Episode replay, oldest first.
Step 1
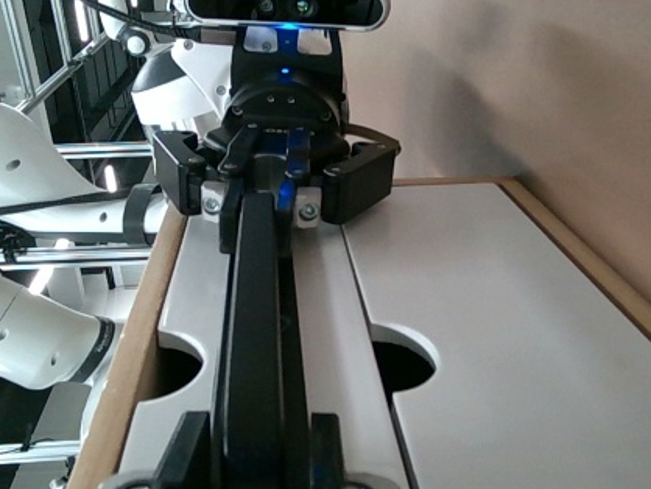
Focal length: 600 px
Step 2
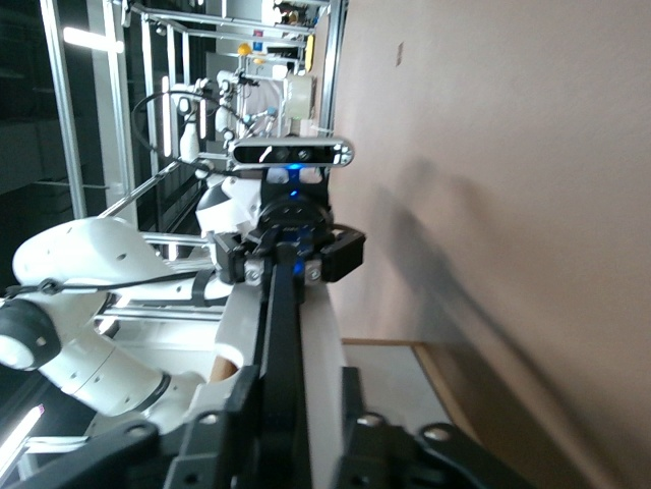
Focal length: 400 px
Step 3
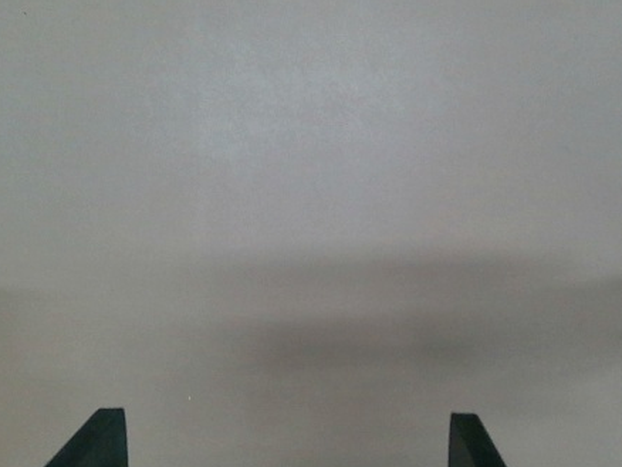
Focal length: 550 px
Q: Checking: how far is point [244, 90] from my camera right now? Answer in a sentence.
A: Along the camera's viewing axis, point [244, 90] is 54 cm out.
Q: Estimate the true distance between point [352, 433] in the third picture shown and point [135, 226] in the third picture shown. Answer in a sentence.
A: The distance from point [352, 433] in the third picture shown to point [135, 226] in the third picture shown is 31 cm.
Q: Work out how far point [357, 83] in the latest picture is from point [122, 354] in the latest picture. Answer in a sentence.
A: The estimated distance from point [122, 354] in the latest picture to point [357, 83] in the latest picture is 37 cm.
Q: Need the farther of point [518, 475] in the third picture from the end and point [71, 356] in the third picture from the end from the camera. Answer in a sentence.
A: Checking point [518, 475] in the third picture from the end against point [71, 356] in the third picture from the end, the farther from the camera turns out to be point [71, 356] in the third picture from the end.
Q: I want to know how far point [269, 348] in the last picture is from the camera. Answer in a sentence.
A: The camera sees point [269, 348] in the last picture at a depth of 57 cm.
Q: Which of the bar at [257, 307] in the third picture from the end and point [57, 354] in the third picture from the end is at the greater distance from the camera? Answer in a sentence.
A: Given the bar at [257, 307] in the third picture from the end and point [57, 354] in the third picture from the end, the farther one from the lens is point [57, 354] in the third picture from the end.
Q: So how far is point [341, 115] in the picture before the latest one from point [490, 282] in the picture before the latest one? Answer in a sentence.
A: The direct distance between point [341, 115] in the picture before the latest one and point [490, 282] in the picture before the latest one works out to 93 cm.
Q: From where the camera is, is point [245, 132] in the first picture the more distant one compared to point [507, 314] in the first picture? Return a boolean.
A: True
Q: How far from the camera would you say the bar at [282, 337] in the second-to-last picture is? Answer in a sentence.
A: Measured from the camera, the bar at [282, 337] in the second-to-last picture is 18 cm away.
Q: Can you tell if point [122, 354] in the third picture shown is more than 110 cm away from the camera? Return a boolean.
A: False
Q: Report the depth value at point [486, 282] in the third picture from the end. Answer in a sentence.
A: The image puts point [486, 282] in the third picture from the end at a depth of 25 cm.
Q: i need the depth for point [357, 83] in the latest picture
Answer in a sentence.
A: The distance from the camera to point [357, 83] in the latest picture is 54 cm.
